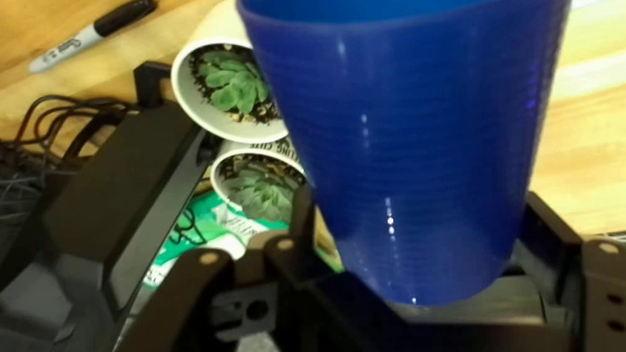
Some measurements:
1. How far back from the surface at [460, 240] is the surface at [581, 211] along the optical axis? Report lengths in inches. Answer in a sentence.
The camera's distance to the surface at [581, 211] is greater than its distance to the surface at [460, 240] by 10.5 inches.
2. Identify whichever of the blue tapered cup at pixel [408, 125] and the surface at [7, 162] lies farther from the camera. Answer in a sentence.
Of the pair the blue tapered cup at pixel [408, 125] and the surface at [7, 162], the one farther out is the surface at [7, 162].
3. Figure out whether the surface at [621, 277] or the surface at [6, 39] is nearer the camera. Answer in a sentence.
For the surface at [6, 39] versus the surface at [621, 277], closer to the camera is the surface at [621, 277].
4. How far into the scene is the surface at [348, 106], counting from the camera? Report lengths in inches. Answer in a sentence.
The photo places the surface at [348, 106] at a depth of 3.5 inches.
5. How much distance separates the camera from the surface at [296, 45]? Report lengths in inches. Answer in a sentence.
The estimated depth of the surface at [296, 45] from the camera is 3.3 inches.
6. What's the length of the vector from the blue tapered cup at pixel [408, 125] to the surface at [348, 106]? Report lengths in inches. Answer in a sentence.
The blue tapered cup at pixel [408, 125] and the surface at [348, 106] are 0.5 inches apart.
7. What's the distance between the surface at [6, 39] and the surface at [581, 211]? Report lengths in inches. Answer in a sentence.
Measured point to point, the surface at [6, 39] and the surface at [581, 211] are 19.1 inches apart.
